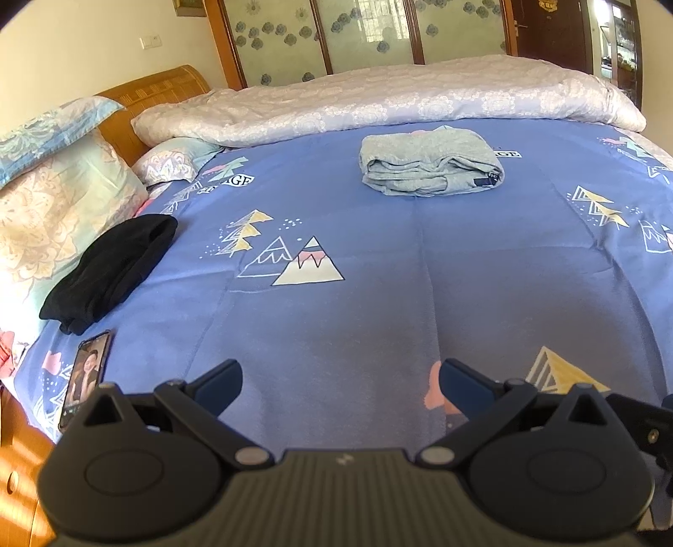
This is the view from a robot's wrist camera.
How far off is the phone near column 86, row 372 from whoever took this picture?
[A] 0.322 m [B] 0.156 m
[A] 0.322 m
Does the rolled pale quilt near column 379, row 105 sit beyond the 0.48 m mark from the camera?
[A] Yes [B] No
[A] Yes
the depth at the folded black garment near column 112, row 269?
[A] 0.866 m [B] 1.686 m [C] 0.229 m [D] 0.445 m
[D] 0.445 m
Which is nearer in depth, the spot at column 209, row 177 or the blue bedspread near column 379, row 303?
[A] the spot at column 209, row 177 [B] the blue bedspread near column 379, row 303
[B] the blue bedspread near column 379, row 303
